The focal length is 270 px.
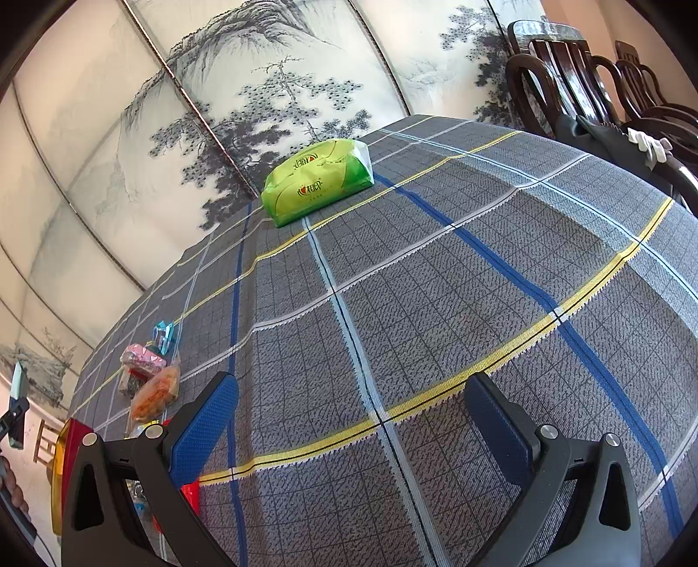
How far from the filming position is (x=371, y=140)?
0.46 metres

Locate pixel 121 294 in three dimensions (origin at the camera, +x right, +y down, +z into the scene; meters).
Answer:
(-0.798, -0.005, 0.680)

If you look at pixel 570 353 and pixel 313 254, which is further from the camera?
pixel 313 254

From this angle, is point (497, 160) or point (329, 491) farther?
point (497, 160)

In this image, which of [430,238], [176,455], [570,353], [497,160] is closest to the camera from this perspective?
[176,455]

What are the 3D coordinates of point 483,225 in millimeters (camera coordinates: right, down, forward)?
(99, -52, 178)

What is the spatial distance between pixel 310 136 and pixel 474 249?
618 millimetres

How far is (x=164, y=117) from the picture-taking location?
1.428ft

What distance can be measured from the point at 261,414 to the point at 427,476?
0.11m

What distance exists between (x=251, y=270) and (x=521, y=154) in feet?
1.10

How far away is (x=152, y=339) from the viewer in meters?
0.33

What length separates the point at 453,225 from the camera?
19.4cm

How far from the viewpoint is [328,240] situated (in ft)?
0.85

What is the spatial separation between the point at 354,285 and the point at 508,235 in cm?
11.9

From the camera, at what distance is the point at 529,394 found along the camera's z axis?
9.5 centimetres

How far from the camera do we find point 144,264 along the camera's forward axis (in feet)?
2.16

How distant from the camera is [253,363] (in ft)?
0.61

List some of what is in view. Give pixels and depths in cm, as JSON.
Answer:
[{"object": "green tissue pack", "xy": [319, 181], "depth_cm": 29.2}, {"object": "checked tablecloth", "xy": [436, 305], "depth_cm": 15.3}]
